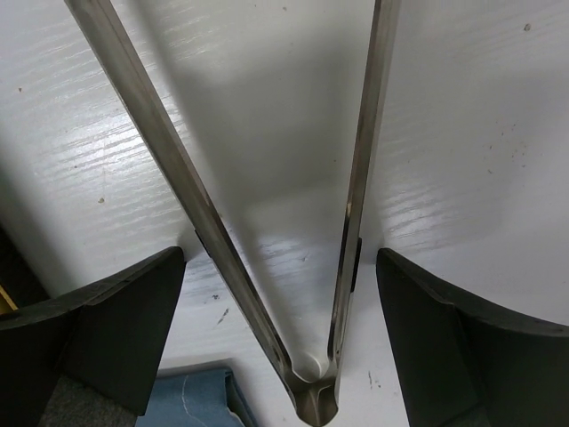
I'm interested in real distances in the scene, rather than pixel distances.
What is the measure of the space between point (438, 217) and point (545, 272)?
0.194 feet

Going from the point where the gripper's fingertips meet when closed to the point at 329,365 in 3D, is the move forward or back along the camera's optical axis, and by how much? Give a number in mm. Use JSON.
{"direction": "forward", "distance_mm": 29}

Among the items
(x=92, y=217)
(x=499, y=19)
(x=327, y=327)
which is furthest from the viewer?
(x=327, y=327)

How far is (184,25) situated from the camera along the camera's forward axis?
4.45 inches

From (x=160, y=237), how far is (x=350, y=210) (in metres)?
0.080

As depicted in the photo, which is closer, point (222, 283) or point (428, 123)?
point (428, 123)

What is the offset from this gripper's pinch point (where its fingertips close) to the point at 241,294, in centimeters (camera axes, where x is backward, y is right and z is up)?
(-0.8, -1.7, -1.8)

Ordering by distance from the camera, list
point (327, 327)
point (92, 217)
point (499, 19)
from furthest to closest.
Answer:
1. point (327, 327)
2. point (92, 217)
3. point (499, 19)

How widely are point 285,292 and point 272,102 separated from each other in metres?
0.083

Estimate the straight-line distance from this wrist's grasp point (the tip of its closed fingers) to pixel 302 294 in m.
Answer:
0.024

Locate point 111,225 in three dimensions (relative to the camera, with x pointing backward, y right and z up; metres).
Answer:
(-0.145, -0.076, -0.006)

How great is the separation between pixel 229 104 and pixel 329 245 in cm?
6.9

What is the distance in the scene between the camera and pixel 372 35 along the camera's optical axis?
11.4 cm

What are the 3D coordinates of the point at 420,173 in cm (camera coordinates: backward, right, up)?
(-13.4, 4.9, 1.5)

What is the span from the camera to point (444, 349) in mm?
82

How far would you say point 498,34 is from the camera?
11.3cm

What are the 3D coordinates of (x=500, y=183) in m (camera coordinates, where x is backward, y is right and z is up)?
(-0.135, 0.082, 0.011)

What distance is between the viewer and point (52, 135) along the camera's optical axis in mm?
129

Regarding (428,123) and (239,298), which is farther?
(239,298)

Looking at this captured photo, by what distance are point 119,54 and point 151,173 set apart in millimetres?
42

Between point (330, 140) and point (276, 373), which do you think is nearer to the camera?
point (330, 140)

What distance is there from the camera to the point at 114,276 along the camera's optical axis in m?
0.107

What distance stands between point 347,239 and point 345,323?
46mm

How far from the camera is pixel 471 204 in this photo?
0.139 metres

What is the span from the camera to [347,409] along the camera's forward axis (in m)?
0.193

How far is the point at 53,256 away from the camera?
152mm

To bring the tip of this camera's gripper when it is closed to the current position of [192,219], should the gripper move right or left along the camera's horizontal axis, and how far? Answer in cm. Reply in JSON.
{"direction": "left", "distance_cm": 3.5}
